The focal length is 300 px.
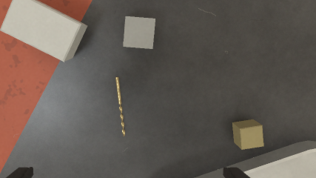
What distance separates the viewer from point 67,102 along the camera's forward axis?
272 millimetres

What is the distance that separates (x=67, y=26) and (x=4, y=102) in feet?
0.353

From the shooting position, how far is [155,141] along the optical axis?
289 millimetres

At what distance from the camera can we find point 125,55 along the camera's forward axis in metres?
0.271

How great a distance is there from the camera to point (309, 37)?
0.289m

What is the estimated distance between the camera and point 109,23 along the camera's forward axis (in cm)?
26.4

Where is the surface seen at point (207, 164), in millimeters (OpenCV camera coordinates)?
(49, 74, 300)

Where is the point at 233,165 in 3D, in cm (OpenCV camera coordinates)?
(7.4, 7.5, 30.1)

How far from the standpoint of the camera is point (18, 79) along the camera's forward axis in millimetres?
264

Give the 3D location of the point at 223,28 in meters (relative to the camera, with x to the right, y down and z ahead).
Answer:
(0.059, -0.055, 0.278)

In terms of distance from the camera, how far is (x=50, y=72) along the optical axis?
0.266 metres

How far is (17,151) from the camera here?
0.275 metres

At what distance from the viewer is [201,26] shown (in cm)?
27.5

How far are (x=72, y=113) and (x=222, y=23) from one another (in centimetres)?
16.1
